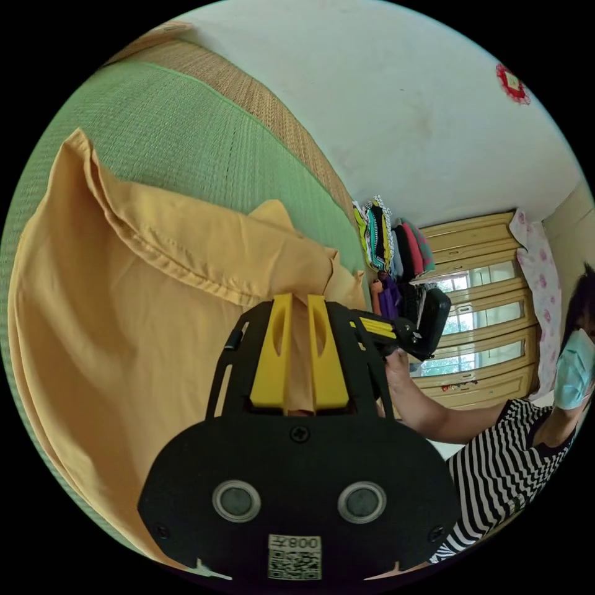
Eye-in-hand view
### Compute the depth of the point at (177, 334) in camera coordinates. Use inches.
Approx. 4.5 in

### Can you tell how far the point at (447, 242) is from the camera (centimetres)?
Approx. 124.2 cm

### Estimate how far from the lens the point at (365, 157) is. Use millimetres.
Approx. 635 mm

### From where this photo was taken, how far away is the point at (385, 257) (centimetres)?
Approx. 81.0 cm

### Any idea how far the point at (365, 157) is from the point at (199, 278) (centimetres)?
Approx. 94.6 cm

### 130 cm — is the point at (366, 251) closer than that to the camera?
Yep

